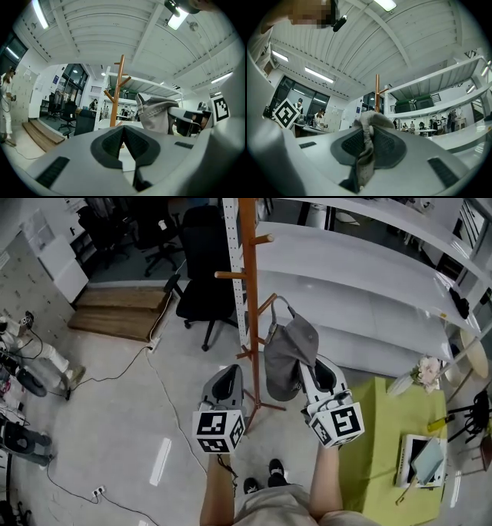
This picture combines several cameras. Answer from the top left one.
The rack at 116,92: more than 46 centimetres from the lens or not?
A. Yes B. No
B.
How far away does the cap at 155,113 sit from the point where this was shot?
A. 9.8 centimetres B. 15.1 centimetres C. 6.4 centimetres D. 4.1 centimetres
B.
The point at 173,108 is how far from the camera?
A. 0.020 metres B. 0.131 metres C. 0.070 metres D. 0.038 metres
B.
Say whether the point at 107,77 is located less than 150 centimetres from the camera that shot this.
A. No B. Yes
B.
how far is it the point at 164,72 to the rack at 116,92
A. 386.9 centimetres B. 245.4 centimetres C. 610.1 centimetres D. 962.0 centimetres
B.
